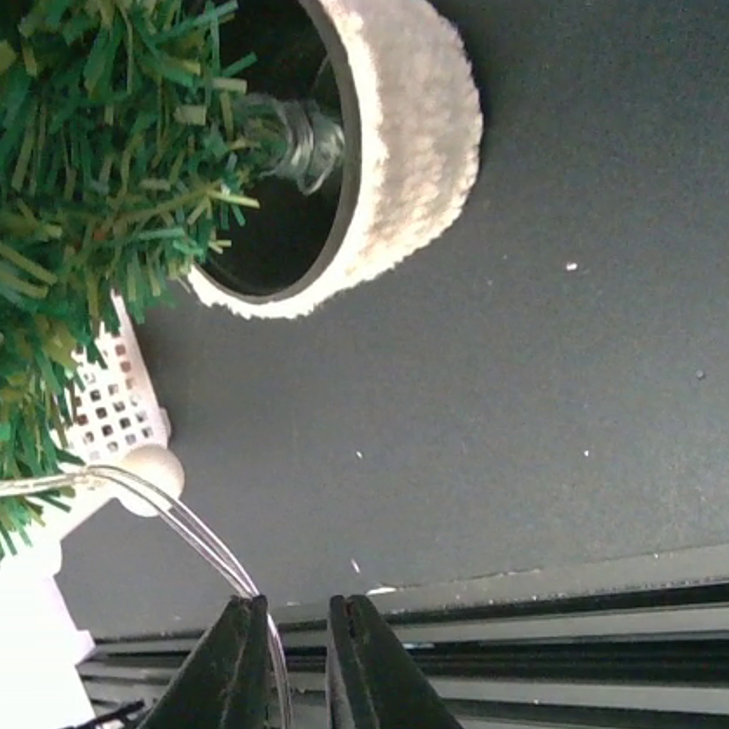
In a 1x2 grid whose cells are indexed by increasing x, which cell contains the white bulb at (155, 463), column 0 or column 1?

Column 0.

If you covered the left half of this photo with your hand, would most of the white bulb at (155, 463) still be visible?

No.

